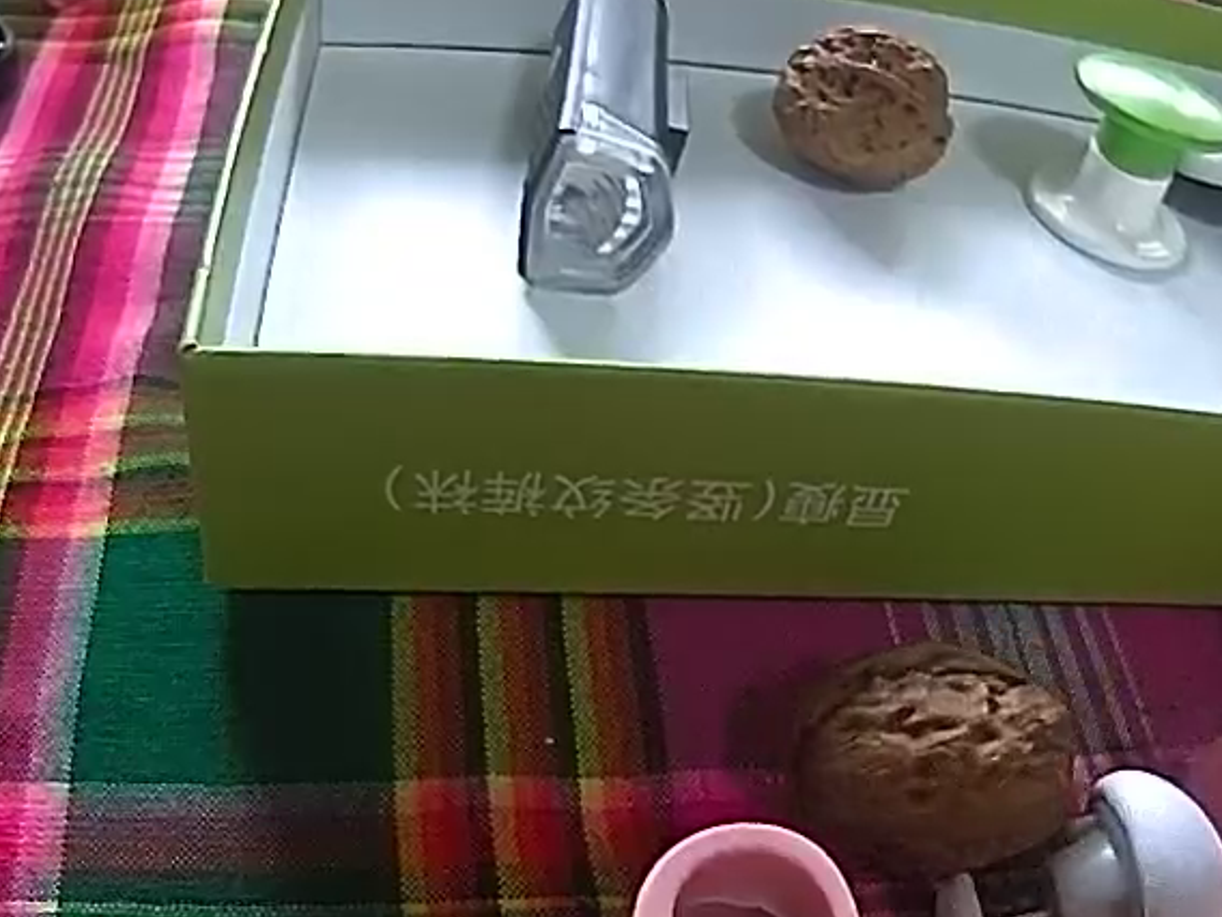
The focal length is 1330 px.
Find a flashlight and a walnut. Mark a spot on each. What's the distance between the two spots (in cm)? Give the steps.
Flashlight: pixel (601, 166), depth ~ 18.0 cm
Walnut: pixel (934, 758), depth ~ 13.1 cm
Gap across the image ~ 8.8 cm
Depth gap = 18.0 - 13.1 = 4.9 cm
Straight-line distance = sqrt(gap across the image**2 + depth gap**2) = sqrt(8.8**2 + 4.9**2) = 10.1 cm
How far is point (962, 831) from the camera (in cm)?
13.1
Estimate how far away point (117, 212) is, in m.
0.193
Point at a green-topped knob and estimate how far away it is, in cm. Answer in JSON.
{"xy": [1137, 149], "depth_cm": 22.7}
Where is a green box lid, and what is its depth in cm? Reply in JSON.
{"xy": [855, 506], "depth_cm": 15.3}
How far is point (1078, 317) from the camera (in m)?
0.223
